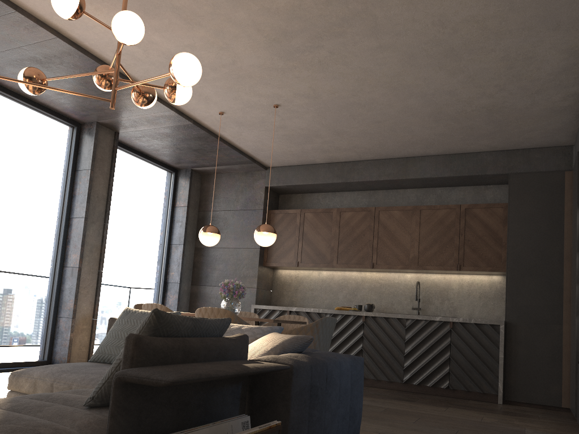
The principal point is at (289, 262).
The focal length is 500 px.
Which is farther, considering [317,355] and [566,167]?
[566,167]

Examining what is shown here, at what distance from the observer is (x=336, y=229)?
7.14m

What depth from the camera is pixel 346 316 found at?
21.9 ft

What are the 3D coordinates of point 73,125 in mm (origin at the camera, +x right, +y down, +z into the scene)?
(-2645, -1688, 6122)

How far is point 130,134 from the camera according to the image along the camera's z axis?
6.47 metres

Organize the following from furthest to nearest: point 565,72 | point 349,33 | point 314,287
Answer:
point 314,287 → point 565,72 → point 349,33

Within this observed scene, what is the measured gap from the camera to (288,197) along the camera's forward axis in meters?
7.94

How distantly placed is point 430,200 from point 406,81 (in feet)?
8.57

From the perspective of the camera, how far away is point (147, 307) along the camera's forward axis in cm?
470

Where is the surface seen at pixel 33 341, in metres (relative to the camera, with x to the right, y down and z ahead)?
(-2.94, 0.90, 5.72)

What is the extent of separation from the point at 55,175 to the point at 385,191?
14.4ft

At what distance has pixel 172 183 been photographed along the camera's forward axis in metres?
7.87

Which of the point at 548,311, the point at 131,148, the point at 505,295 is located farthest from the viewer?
the point at 131,148

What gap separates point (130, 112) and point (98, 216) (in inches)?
53.3

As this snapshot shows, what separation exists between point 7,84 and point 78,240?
182 centimetres

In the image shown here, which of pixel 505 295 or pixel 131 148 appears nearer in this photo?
pixel 505 295

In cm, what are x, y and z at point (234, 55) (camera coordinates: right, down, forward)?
(-48, -183, 441)

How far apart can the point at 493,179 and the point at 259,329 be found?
4430 mm

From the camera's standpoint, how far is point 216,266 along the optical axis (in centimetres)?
777

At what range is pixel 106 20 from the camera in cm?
401

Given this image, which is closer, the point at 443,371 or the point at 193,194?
the point at 443,371

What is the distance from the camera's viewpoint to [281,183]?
7.46m

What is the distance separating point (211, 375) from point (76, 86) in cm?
454
